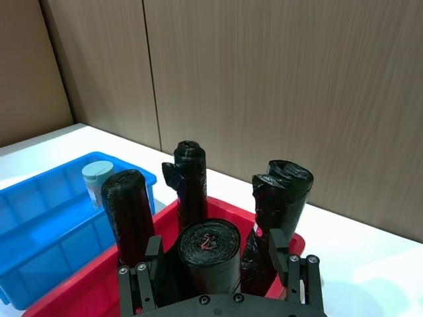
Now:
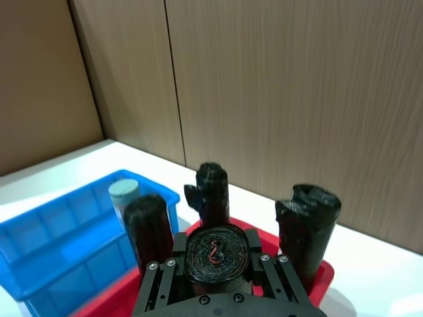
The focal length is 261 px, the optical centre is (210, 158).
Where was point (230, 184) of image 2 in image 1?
[207, 166]
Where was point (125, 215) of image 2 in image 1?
[103, 191]
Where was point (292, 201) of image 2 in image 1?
[268, 175]
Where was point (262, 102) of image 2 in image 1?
[239, 85]
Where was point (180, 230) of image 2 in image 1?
[156, 211]
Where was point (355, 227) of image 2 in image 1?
[324, 206]
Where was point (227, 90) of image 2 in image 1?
[204, 72]
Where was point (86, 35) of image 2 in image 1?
[54, 10]
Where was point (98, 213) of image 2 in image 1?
[70, 196]
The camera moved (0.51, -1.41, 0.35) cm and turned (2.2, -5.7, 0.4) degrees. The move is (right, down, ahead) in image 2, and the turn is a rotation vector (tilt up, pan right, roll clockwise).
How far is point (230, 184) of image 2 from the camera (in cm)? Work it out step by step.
In image 1: (207, 166)
Lens distortion: small
With the camera's turn undone = (207, 166) rotated by (-2.2, 5.7, -0.4) degrees = (233, 176)
Parallax in y = 176 - 184 = -8 px, too small to triangulate
Depth ≈ 58.7 cm
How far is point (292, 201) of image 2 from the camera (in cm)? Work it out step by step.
In image 1: (268, 175)
Lens distortion: small
With the camera's turn undone = (268, 175) rotated by (-2.2, 5.7, -0.4) degrees = (296, 185)
Parallax in y = 185 - 201 = -16 px
Pixels from centre = 185 - 158 = 27 px
Depth = (focal length * move down - pixels from centre * move ahead) / parallax = (261 * (-1.41) - 27 * 0.35) / (-16) = (-368.01 - 9.45) / (-16) = -377.46 / (-16) = 23.6 cm
